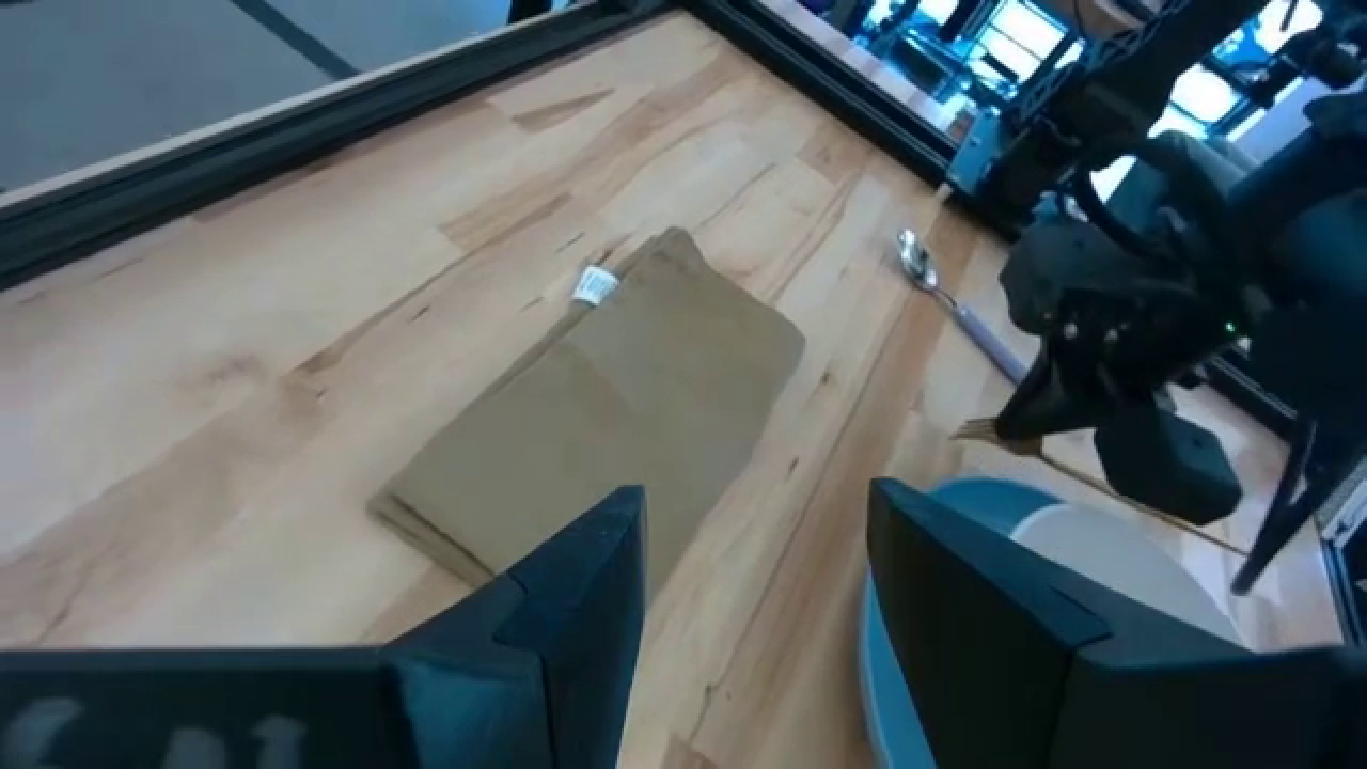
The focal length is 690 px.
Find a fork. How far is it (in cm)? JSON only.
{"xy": [975, 430], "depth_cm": 45.8}
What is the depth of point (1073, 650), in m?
0.06
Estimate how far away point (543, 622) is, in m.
0.06
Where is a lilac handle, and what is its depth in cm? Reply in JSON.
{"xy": [1009, 364], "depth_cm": 52.0}
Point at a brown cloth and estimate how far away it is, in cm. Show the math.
Location: (633, 402)
Opposite edges: (522, 358), (695, 526)
Span in the image = sqrt((695 - 522)^2 + (526 - 358)^2) = 241 px
Real span ≈ 11.5 cm
Depth = focal length * real span / span in the image = 690 * 11.5 / 241 = 32.9 cm
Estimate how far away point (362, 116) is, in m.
0.39
